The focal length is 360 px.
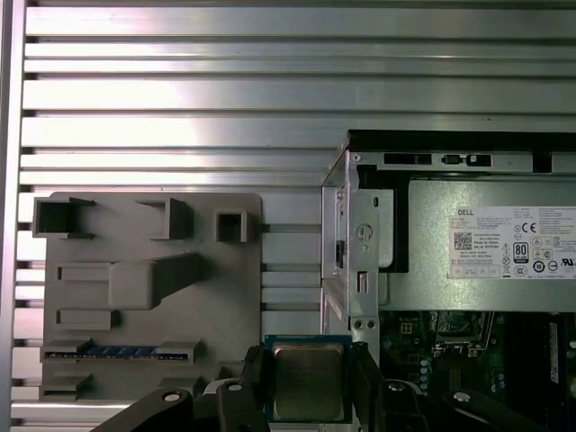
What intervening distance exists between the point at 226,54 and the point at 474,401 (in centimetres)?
37.5

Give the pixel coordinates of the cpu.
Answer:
[309,382]

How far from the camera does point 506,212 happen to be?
0.677 ft

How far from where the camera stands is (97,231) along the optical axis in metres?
0.361

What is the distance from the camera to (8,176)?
36.9cm

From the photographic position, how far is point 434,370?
1.112ft

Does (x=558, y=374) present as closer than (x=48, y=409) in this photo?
Yes

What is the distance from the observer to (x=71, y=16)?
1.239 feet

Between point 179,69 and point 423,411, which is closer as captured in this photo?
point 423,411

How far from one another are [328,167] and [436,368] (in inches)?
8.77

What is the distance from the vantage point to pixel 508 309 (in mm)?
205

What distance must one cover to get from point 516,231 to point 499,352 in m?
0.195

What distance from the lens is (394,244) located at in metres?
0.195

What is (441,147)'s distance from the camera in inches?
7.75

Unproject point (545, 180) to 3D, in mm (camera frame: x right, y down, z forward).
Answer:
(151, -23, 207)

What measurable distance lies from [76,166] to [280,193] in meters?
0.217

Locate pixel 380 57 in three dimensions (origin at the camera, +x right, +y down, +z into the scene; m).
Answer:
(0.097, -0.172, 0.373)

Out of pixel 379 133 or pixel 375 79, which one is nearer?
pixel 379 133
